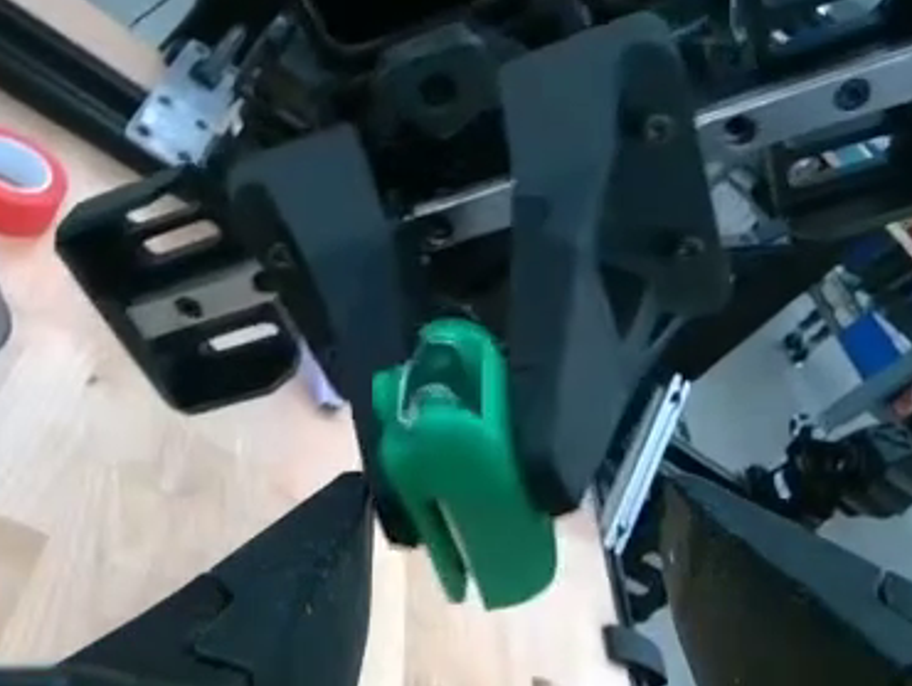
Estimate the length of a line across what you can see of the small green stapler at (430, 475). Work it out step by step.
Real span ≈ 1.8 cm
Opposite edges: (375, 492), (513, 451)
Apparent span = √((513 − 375)² + (492 − 451)²) = 144 px
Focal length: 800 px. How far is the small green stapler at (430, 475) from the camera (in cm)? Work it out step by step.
Distance = focal length × real span / apparent span = 800 × 1.8 / 144 = 10.0 cm
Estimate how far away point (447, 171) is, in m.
0.167
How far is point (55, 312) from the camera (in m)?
0.420
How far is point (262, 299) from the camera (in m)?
0.184
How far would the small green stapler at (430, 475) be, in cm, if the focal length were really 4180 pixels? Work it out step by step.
Distance = focal length × real span / apparent span = 4180 × 1.8 / 144 = 52.2 cm
